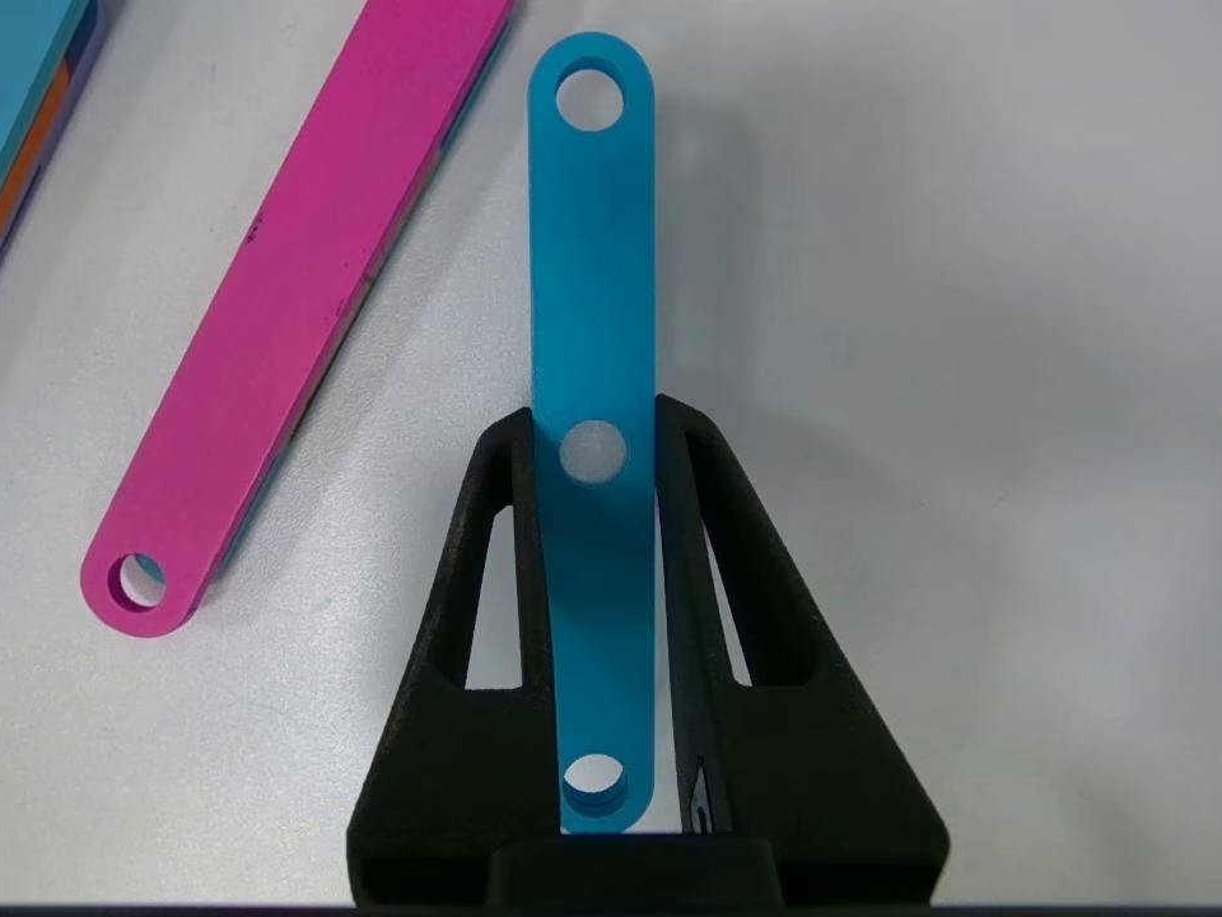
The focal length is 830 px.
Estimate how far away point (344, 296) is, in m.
0.130
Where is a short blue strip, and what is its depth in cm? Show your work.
Location: (593, 256)
Endpoints: (535, 431), (653, 431)
Span in the image = 653 - 535 = 118 px
Physical span ≈ 1.8 cm
Depth = focal length × physical span / span in the image = 830 × 1.8 / 118 = 12.7 cm
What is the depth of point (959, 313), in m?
0.140
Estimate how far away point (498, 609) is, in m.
0.145
